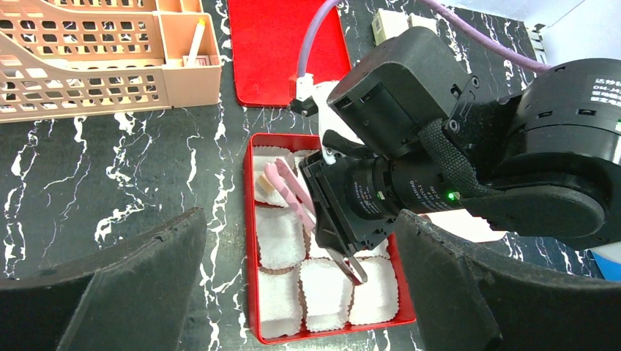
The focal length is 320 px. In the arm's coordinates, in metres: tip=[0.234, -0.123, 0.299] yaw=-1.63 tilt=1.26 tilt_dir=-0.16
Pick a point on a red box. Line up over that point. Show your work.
Red box: pixel (296, 142)
Spot straight below the gripper: (238, 269)
Offset right in the picture ≈ 0.064 m
Offset up in the picture ≈ 0.170 m
Picture right, in the arm's axes = (cos(yaw), sin(yaw)) = (cos(-1.63), sin(-1.63)) = (-0.059, -0.998)
Picture up, in the arm's axes = (-sin(yaw), cos(yaw)) = (0.998, -0.059)
Move = offset right * picture right + offset up * picture up = 0.064 * (-0.059, -0.998) + 0.170 * (0.998, -0.059) = (0.166, -0.074) m
Goal = tip + move = (0.234, -0.123) + (0.166, -0.074) = (0.400, -0.197) m
Length of the move = sqrt(0.166^2 + (-0.074)^2) = 0.182 m
Already lined up (within 0.02 m)? 0.182 >= 0.02, so no
